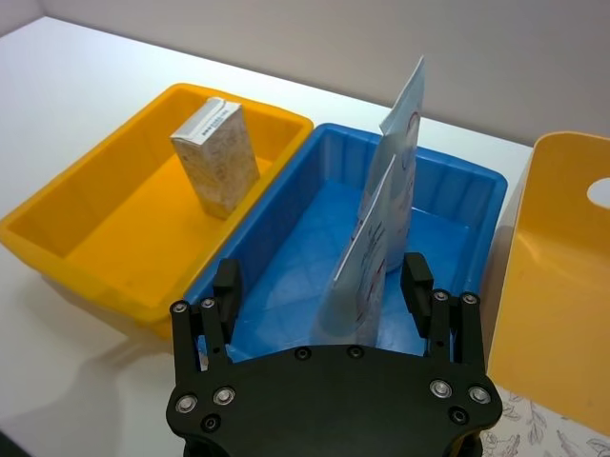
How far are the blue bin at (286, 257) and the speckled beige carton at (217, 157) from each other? 112 millimeters
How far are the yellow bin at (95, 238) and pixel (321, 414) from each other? 355 millimeters
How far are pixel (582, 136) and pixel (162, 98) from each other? 383 millimeters
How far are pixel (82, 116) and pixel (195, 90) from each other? 215 millimeters
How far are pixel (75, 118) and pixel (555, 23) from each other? 566 millimeters
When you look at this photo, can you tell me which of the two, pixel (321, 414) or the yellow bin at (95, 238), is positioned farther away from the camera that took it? the yellow bin at (95, 238)
